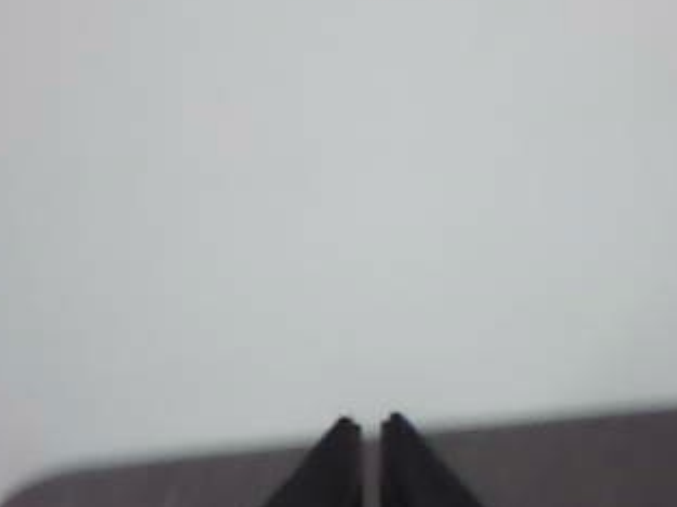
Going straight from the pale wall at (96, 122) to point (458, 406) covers 35.3 cm.
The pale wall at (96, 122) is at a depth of 71.7 cm.
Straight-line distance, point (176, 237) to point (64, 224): 8.2 cm.
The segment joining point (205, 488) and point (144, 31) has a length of 34.0 cm.
